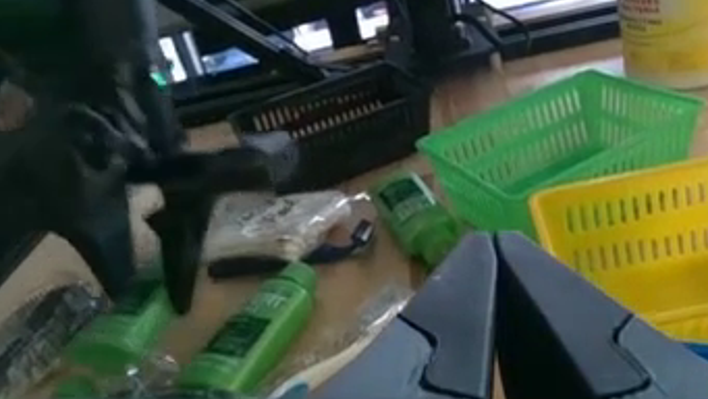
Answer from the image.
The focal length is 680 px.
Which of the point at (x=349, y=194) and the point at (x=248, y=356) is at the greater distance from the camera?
Farther: the point at (x=349, y=194)
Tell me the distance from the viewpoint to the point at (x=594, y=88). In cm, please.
That's 47.4 centimetres.
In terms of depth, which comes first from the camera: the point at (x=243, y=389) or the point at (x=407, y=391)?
The point at (x=407, y=391) is nearer the lens.
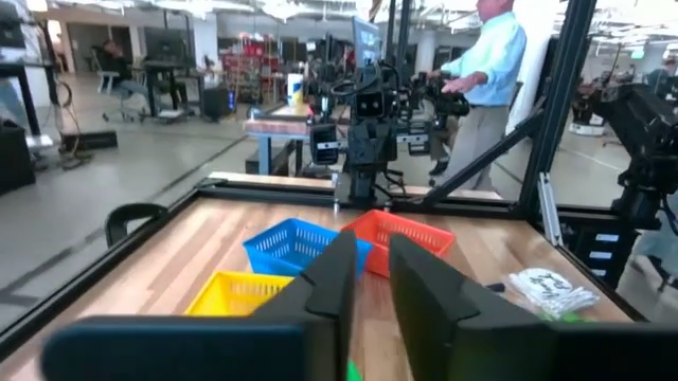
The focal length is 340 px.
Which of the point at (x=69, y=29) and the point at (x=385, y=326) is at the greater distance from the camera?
Farther: the point at (x=69, y=29)
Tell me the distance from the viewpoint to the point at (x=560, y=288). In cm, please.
That's 46.7 centimetres.
